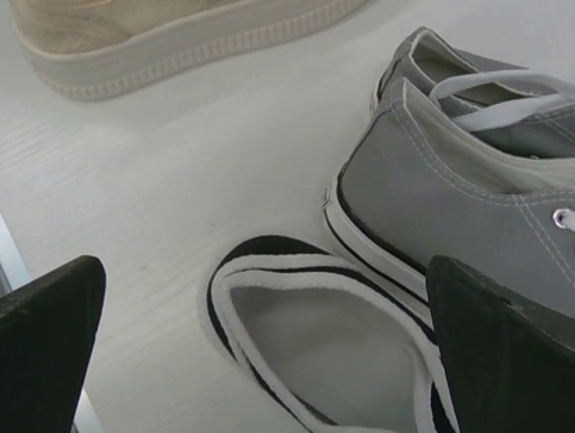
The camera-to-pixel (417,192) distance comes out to 24.2 cm.
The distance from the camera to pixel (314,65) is 33.4 cm.
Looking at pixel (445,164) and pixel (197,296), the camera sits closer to pixel (445,164).
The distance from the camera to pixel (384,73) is 30.2 cm.
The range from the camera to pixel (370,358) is 29.1 cm.
